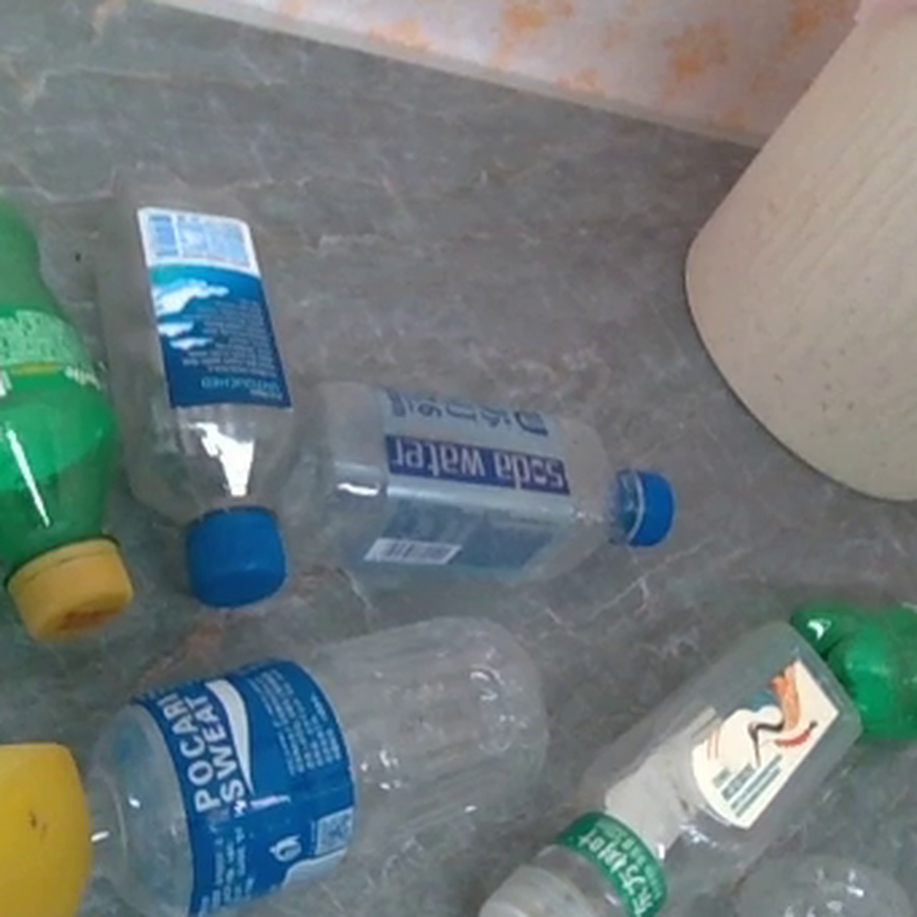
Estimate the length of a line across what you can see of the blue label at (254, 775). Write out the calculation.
True size ≈ 5.6 cm
Edge pixels: (229, 676), (282, 882)
Size in the image = √((282 − 229)² + (882 − 676)²) = 213 px
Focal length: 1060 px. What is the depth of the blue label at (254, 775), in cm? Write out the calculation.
Depth = focal length × true size / size in the image = 1060 × 5.6 / 213 = 27.9 cm
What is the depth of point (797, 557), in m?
0.542
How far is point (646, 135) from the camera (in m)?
0.715
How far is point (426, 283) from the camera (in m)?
0.513
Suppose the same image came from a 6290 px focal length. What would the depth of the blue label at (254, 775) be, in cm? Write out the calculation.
Depth = focal length × true size / size in the image = 6290 × 5.6 / 213 = 165.4 cm
